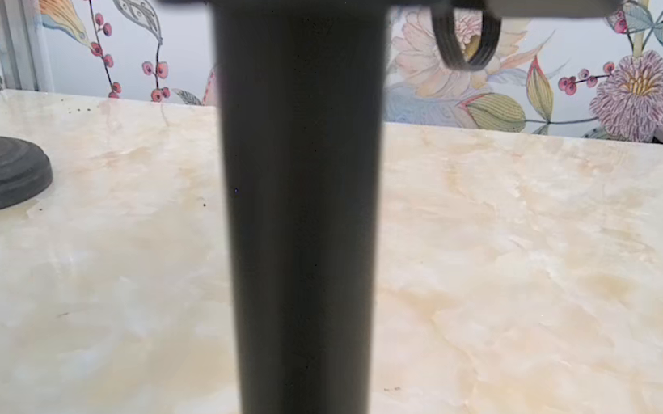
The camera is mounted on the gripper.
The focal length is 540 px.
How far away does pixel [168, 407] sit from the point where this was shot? Pixel [168, 407] sits 18.6 cm from the camera.
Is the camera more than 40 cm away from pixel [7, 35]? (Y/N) Y
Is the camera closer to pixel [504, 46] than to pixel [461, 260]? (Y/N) N
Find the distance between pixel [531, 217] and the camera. The camera sees pixel [531, 217] at a depth of 36.2 cm.
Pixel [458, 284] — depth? Measured from the camera, pixel [458, 284] is 27.9 cm away.
